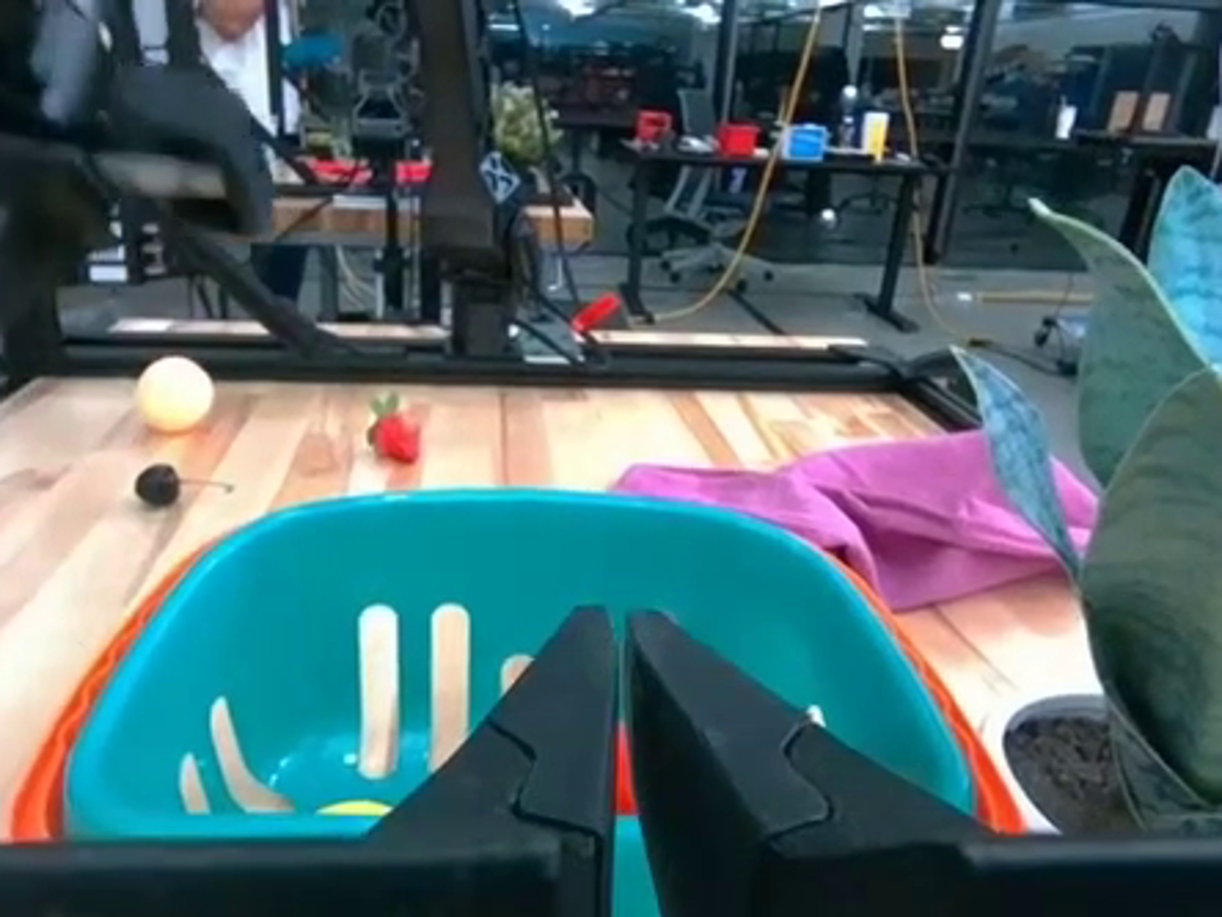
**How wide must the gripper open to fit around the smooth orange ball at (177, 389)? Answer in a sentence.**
The estimated width of the smooth orange ball at (177, 389) is 5.0 cm.

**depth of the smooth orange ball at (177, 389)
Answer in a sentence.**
Relative to the camera, the smooth orange ball at (177, 389) sits at a depth of 61.9 cm.

